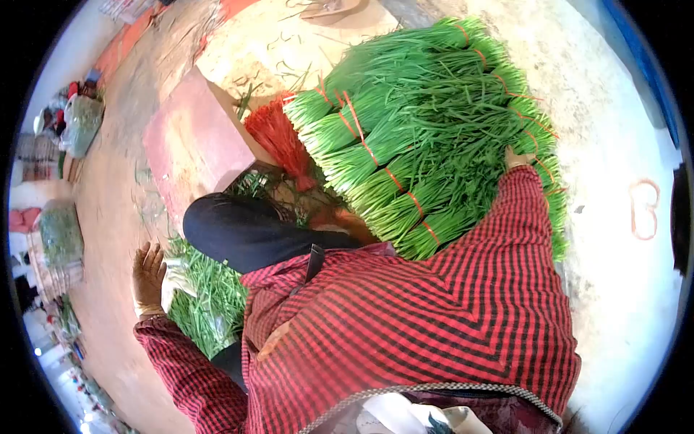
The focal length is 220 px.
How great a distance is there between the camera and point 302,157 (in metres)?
0.729

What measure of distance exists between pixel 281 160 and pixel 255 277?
0.458 meters

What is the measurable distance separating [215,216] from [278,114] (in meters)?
0.488

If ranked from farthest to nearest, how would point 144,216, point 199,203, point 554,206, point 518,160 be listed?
1. point 144,216
2. point 554,206
3. point 518,160
4. point 199,203

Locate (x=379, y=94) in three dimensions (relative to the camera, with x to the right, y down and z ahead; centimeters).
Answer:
(7.5, -31.9, 49.6)

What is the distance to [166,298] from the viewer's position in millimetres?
707

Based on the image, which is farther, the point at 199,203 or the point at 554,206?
the point at 554,206

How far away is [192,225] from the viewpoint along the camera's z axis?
339mm

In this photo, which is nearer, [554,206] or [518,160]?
[518,160]

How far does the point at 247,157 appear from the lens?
46.8cm

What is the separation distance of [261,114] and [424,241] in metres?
0.669

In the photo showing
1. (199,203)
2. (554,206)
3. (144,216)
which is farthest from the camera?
(144,216)

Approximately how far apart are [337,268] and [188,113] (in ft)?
1.987

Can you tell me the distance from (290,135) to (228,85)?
18.61 inches

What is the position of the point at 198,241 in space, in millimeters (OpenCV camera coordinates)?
(-287, 41, 348)

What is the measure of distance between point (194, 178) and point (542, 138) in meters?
0.985

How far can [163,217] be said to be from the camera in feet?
2.685

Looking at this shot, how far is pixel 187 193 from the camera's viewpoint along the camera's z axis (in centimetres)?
48.9

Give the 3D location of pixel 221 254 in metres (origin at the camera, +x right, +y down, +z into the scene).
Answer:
(-0.240, 0.065, 0.363)

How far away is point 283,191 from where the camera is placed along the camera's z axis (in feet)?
2.575

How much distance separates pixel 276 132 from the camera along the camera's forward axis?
696 mm

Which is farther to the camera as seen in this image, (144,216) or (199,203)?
(144,216)

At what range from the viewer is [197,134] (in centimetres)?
46.7
